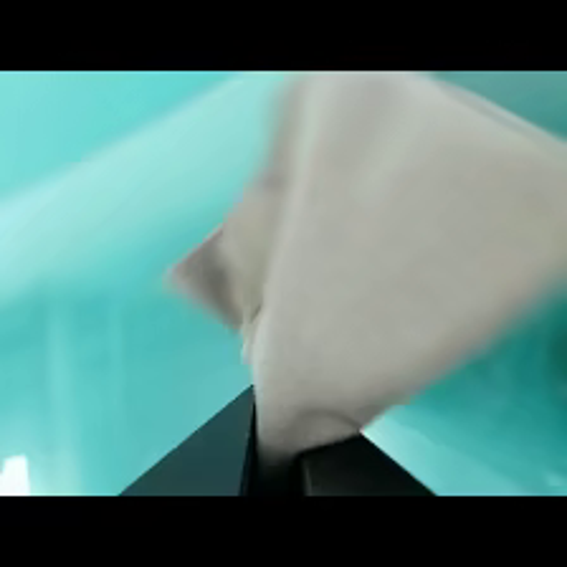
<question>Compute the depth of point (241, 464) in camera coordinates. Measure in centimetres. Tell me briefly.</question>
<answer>Relative to the camera, point (241, 464) sits at a depth of 11.8cm.</answer>
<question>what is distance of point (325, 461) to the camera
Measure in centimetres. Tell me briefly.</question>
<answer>From the viewpoint of this photo, point (325, 461) is 12.2cm away.</answer>
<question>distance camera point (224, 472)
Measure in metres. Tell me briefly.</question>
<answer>The range from the camera to point (224, 472) is 0.113m.</answer>
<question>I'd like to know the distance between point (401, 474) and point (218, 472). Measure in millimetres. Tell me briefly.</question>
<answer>Measured in 3D, the distance from point (401, 474) to point (218, 472) is 36mm.</answer>
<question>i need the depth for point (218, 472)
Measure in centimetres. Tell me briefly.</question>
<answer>In this image, the depth of point (218, 472) is roughly 11.2cm.</answer>
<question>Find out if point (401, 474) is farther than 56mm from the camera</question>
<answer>yes</answer>
